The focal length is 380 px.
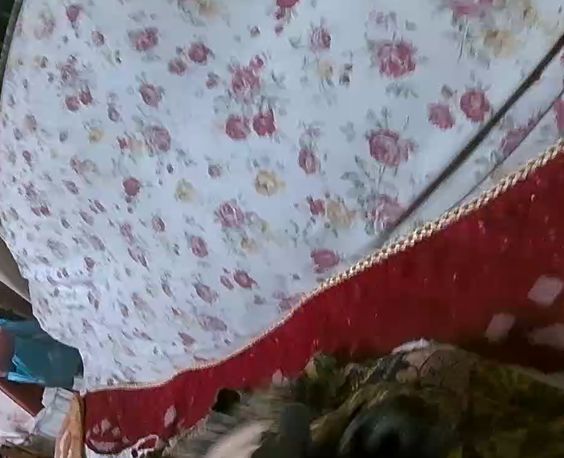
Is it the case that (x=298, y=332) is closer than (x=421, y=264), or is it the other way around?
(x=421, y=264)

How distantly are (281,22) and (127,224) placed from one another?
0.293m

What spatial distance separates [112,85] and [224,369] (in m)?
0.355

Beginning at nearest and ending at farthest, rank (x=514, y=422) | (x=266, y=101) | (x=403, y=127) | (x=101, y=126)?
(x=514, y=422), (x=403, y=127), (x=266, y=101), (x=101, y=126)

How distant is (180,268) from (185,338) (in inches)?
4.72

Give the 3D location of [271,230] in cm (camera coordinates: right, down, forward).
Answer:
(-0.9, 0.1, 32.7)

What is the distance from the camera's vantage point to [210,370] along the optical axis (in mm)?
476

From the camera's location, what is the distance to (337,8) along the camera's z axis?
0.765 ft

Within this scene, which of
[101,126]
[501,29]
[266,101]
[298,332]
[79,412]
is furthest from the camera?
[79,412]

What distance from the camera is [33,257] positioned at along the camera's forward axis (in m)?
0.651

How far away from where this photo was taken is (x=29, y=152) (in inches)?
18.49

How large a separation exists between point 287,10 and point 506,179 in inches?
7.73

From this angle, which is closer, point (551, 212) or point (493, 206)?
point (551, 212)

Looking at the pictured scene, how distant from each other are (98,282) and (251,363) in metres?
0.341

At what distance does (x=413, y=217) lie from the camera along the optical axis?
0.849ft

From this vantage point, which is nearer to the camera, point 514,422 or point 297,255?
point 514,422

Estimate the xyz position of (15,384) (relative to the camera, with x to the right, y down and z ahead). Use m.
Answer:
(-0.853, 0.408, 0.907)

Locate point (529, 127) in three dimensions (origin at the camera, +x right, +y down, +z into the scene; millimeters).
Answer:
(143, -70, 190)

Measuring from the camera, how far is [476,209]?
227 mm

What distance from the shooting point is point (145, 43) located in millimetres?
315

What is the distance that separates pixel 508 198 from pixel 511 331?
0.301 ft

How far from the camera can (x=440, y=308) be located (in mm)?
210

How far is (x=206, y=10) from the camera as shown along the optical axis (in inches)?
11.18
